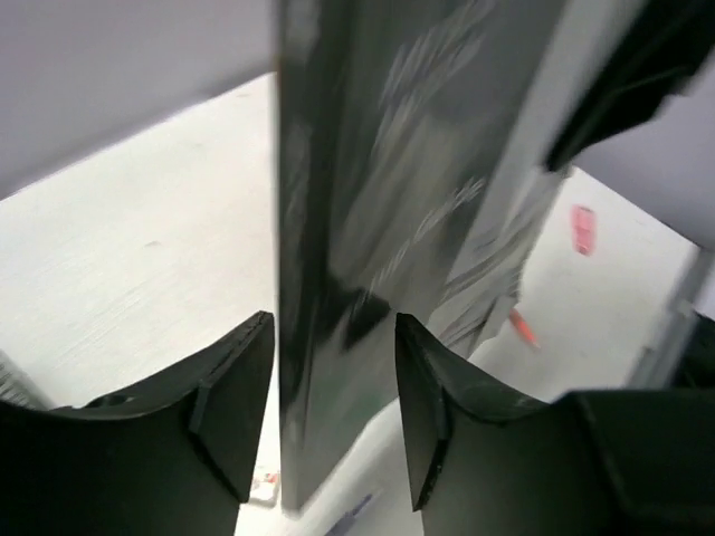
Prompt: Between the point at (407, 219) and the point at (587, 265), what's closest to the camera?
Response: the point at (407, 219)

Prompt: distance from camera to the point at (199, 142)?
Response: 62.9 centimetres

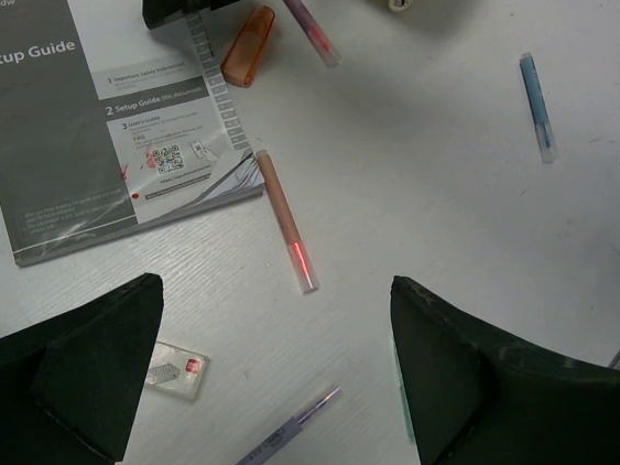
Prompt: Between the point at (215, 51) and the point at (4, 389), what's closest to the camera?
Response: the point at (4, 389)

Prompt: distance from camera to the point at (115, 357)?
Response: 10.8 centimetres

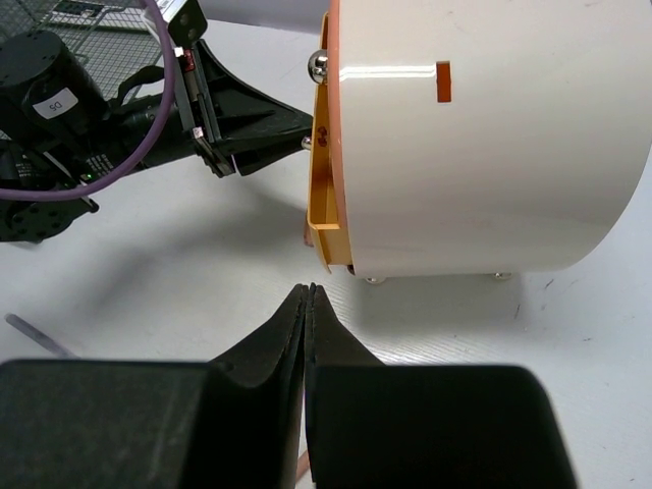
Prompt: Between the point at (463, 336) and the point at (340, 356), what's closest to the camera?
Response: the point at (340, 356)

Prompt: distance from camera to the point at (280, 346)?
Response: 8.9 centimetres

